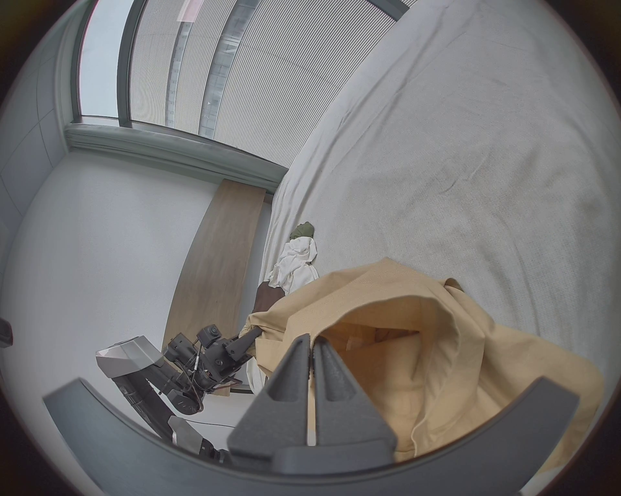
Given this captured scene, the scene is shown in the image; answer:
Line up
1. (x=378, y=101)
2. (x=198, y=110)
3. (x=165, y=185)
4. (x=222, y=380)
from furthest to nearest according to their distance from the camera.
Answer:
(x=165, y=185), (x=198, y=110), (x=378, y=101), (x=222, y=380)

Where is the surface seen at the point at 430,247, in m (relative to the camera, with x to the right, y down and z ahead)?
(0.152, -0.001, 0.183)

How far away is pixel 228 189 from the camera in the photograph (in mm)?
1239

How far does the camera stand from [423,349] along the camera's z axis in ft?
0.445

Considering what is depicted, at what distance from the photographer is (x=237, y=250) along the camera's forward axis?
3.481 ft

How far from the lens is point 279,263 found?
0.581 m

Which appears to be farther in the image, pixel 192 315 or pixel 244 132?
pixel 244 132

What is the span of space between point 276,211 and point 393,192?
0.962 meters

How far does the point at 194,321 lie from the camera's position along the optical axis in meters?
0.757

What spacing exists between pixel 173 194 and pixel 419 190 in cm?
153.9

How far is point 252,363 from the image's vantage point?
0.693 meters

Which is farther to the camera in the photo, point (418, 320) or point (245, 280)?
point (245, 280)

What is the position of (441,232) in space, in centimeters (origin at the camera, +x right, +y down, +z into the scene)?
(16.1, -1.9, 17.4)

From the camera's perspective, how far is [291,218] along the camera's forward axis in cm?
74.7

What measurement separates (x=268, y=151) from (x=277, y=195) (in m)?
0.359

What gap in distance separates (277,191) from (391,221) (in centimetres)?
122.4

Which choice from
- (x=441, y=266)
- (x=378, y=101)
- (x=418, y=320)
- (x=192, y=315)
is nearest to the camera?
(x=418, y=320)

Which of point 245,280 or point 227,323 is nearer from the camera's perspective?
point 227,323

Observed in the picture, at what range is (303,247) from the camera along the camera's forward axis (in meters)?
0.481

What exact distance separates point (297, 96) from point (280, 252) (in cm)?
99.2

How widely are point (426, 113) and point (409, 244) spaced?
0.802ft

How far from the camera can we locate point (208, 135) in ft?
3.422

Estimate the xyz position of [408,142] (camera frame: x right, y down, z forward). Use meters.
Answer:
(0.177, -0.192, 0.244)
